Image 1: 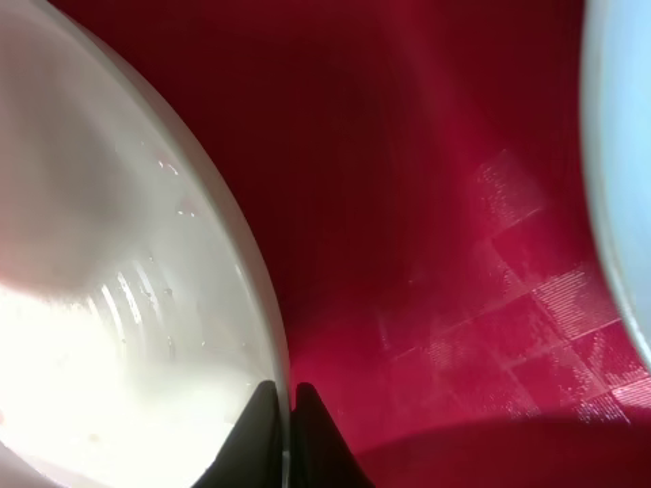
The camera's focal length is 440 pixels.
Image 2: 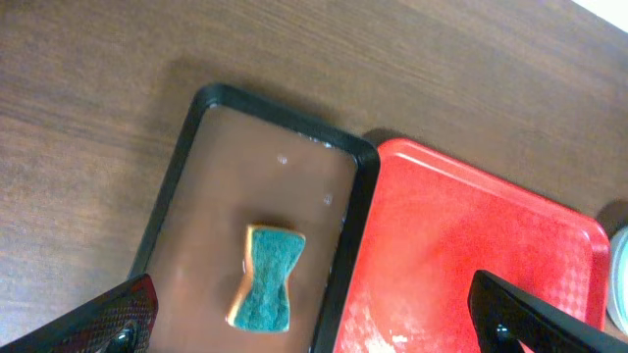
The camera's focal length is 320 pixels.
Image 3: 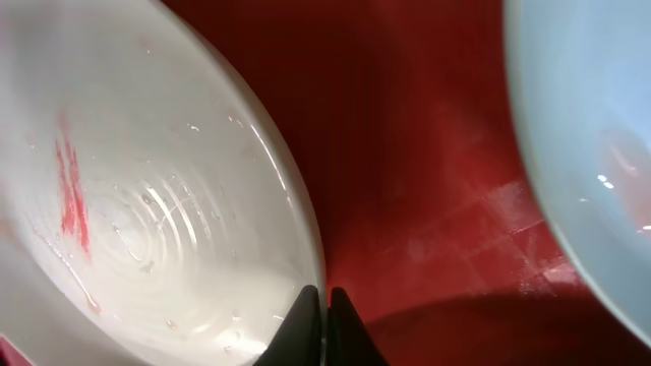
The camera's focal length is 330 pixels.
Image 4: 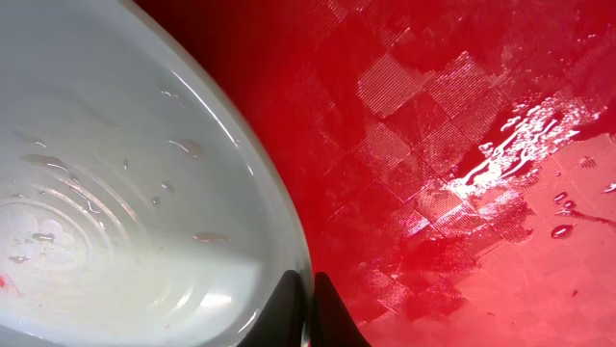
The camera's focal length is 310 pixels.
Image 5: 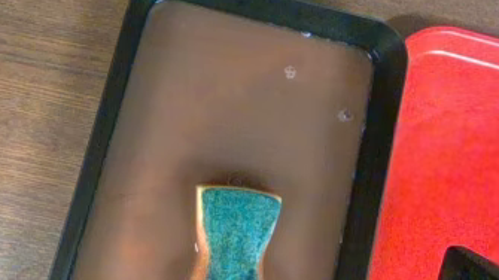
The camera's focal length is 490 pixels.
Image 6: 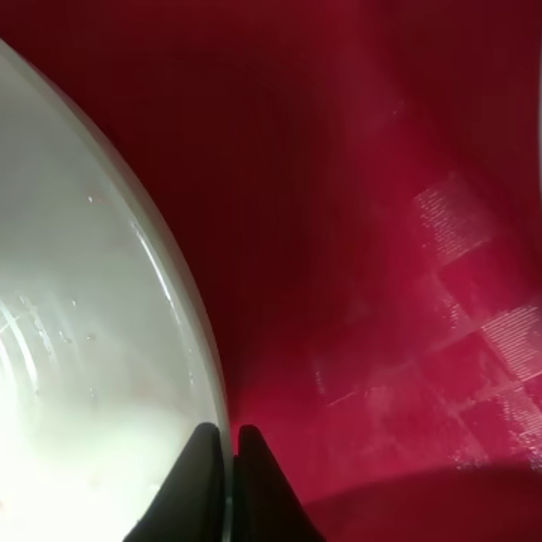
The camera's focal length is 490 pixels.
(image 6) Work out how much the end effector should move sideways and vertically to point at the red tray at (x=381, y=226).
right: 0.027 m, up: 0.042 m
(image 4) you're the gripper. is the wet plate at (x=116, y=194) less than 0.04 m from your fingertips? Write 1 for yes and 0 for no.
0
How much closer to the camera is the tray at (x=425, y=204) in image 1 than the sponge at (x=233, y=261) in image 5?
0.212 m
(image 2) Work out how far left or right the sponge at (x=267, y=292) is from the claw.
left: 0.042 m
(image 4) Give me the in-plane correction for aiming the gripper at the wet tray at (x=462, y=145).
right: 0.044 m, up: 0.042 m
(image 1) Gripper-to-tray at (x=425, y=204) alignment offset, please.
right: 0.028 m, up: 0.042 m
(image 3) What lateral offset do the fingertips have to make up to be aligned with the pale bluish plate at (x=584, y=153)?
right: 0.056 m
